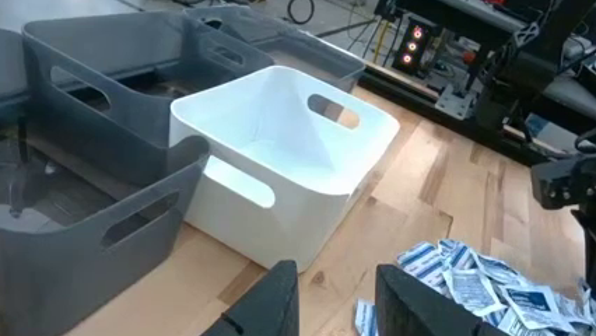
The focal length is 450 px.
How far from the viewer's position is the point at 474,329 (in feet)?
0.23

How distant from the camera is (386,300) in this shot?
92 mm

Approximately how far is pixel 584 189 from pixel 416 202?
0.550ft

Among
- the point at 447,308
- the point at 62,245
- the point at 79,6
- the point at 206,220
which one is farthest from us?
the point at 79,6

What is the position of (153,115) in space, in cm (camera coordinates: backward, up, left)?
(-34.2, 3.9, 10.8)

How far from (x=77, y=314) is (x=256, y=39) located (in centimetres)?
45.5

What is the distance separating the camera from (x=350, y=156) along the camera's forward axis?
464mm

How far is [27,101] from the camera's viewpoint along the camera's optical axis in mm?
393

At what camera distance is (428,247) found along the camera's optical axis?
413 millimetres

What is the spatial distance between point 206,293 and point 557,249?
42.6 cm

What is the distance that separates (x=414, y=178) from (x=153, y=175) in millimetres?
338

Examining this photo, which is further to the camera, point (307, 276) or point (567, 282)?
point (567, 282)

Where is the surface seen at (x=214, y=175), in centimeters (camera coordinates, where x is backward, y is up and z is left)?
(-31.3, -0.6, 5.7)

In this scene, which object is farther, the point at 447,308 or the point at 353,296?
the point at 353,296

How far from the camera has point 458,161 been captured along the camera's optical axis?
2.150 ft

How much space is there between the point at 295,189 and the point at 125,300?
5.07 inches

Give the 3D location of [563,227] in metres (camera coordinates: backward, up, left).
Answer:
(-0.575, -0.077, -0.342)

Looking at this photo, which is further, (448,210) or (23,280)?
(448,210)

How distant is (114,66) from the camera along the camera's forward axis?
47.4 cm

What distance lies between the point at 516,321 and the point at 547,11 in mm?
457

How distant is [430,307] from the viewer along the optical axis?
79mm

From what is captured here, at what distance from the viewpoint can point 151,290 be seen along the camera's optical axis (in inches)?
11.55

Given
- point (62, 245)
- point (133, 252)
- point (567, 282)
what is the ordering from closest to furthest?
point (62, 245) → point (133, 252) → point (567, 282)
